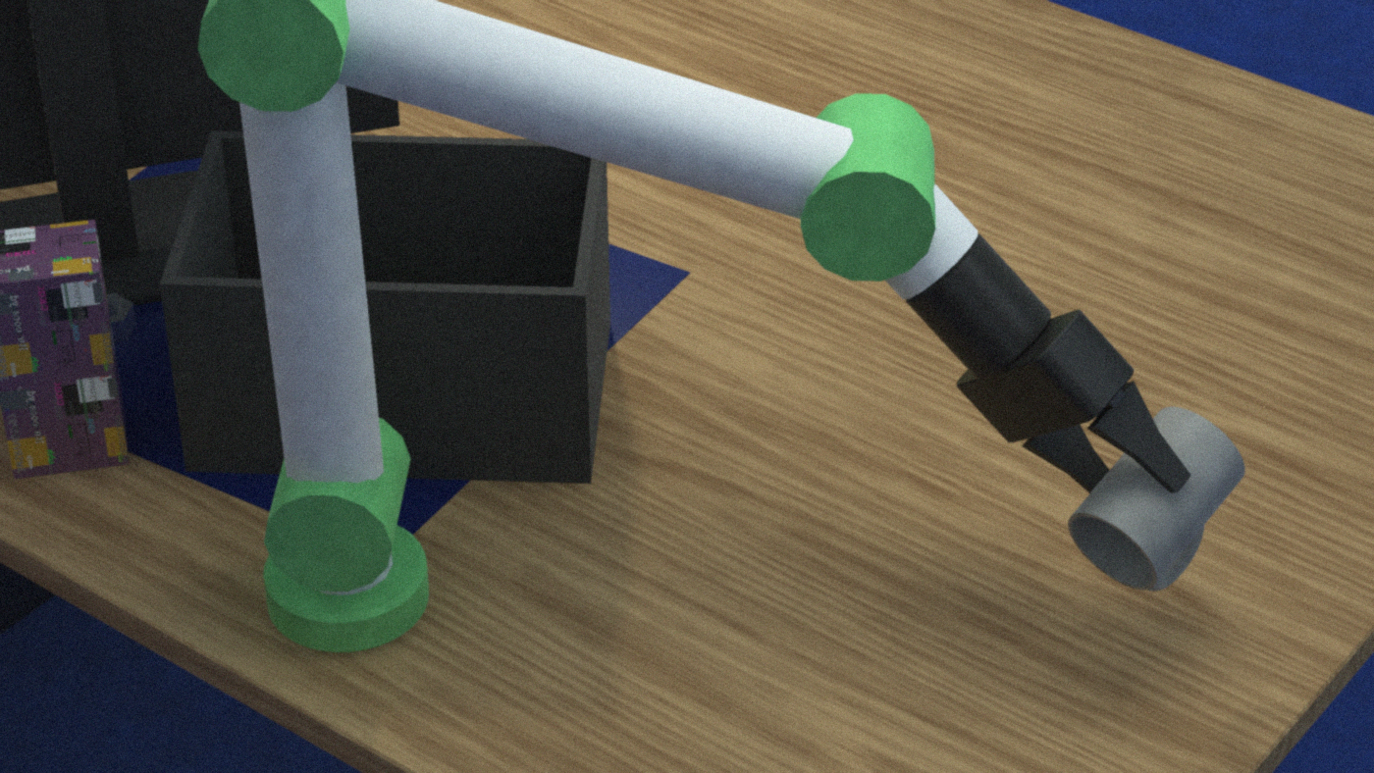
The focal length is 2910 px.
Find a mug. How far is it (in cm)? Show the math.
Pixel: (1152, 517)
Opposite edges: (1103, 571), (1221, 431)
Size in pixels = √((1221 - 1103)² + (571 - 431)²) = 183 px
Actual size ≈ 12.3 cm
Distance from the camera = focal length × actual size / size in pixels = 2910 × 12.3 / 183 = 195.6 cm
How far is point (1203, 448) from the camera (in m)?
1.909
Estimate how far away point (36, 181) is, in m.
2.313
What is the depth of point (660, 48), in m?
2.627
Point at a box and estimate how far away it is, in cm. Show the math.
Pixel: (58, 353)
Opposite edges: (38, 226), (70, 470)
Size in pixels = √((70 - 38)² + (470 - 226)²) = 246 px
Actual size ≈ 18.6 cm
Distance from the camera = focal length × actual size / size in pixels = 2910 × 18.6 / 246 = 220.0 cm
